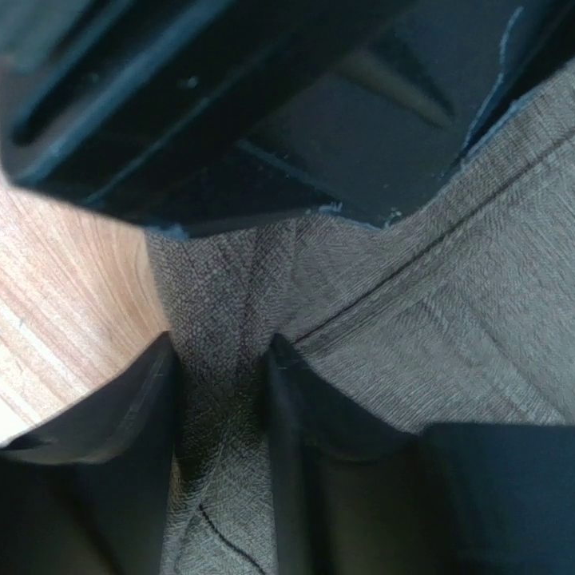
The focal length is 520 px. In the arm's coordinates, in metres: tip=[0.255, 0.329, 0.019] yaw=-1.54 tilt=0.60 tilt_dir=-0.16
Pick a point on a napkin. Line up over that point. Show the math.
Napkin: pixel (556, 275)
Where the gripper would land: (218, 345)
Gap right in the image ≈ 0.106 m
Gap up in the image ≈ 0.016 m
Image right, in the arm's axes = (cos(yaw), sin(yaw)) = (cos(-1.54), sin(-1.54)) = (0.031, -1.000)
Image up, in the arm's axes = (-sin(yaw), cos(yaw)) = (1.000, 0.031)
Move = gap right × image right + gap up × image up = 0.106 × (0.031, -1.000) + 0.016 × (1.000, 0.031) = (0.019, -0.106) m
New position = tip + move = (0.255, 0.329) + (0.019, -0.106) = (0.274, 0.223) m
Length of the move = √(0.019² + (-0.106)²) = 0.108 m
Already lined up (within 0.02 m)? 0.108 ≥ 0.02, so no
